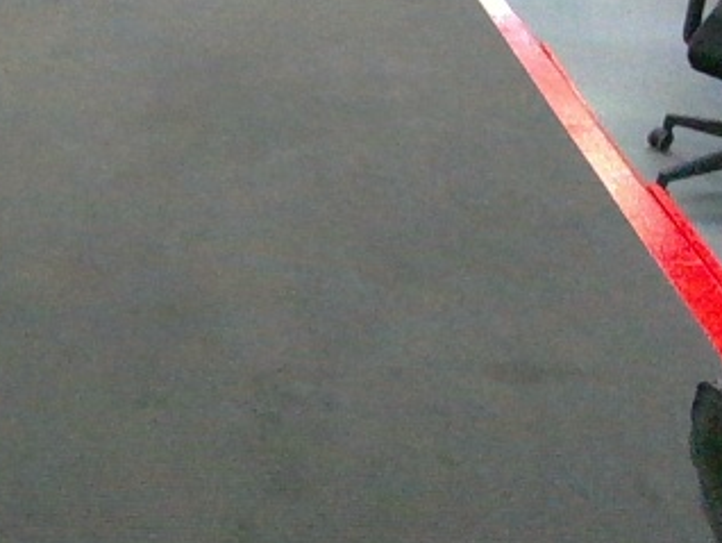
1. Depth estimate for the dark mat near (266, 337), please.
18.0 inches
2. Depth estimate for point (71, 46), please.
30.5 inches
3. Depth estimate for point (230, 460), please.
15.2 inches
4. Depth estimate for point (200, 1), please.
35.4 inches
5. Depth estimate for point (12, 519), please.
13.7 inches
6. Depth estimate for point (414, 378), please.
17.4 inches
